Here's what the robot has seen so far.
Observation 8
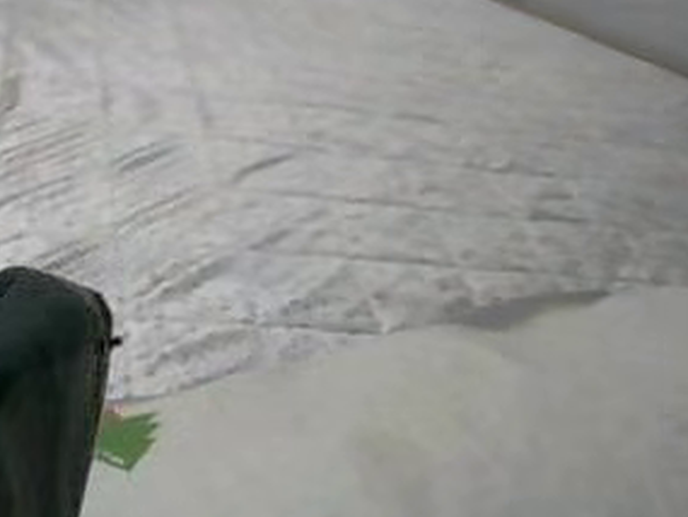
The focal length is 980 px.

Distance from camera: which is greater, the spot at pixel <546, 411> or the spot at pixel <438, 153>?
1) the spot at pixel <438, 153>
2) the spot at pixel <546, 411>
1
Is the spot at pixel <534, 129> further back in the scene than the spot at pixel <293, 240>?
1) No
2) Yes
2
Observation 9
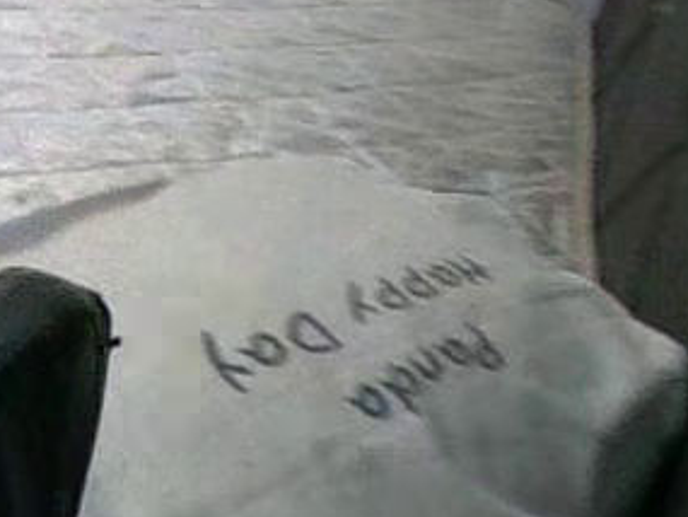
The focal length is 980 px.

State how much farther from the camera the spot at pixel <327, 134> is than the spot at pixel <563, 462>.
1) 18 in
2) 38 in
1
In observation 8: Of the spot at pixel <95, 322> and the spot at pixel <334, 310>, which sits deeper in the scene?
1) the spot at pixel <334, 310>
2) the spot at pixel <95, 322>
1
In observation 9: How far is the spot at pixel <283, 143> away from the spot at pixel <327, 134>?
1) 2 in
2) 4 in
1
